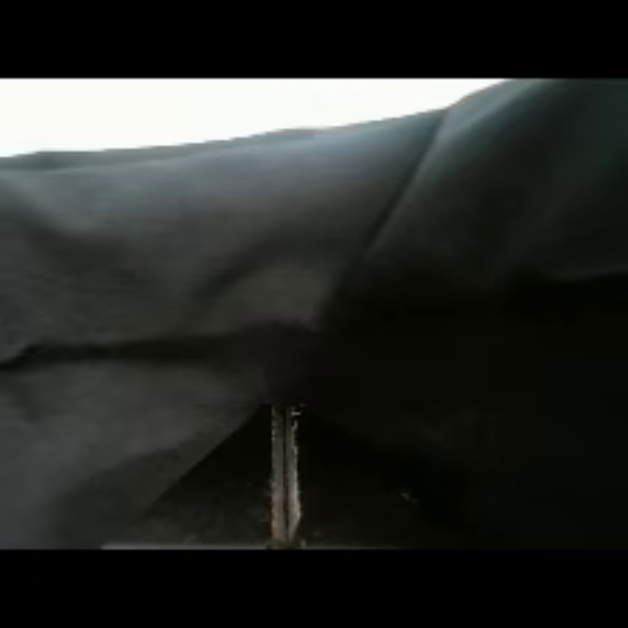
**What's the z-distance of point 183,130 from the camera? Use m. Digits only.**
0.203

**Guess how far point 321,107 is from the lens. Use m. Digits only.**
0.226

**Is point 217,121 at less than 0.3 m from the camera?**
yes

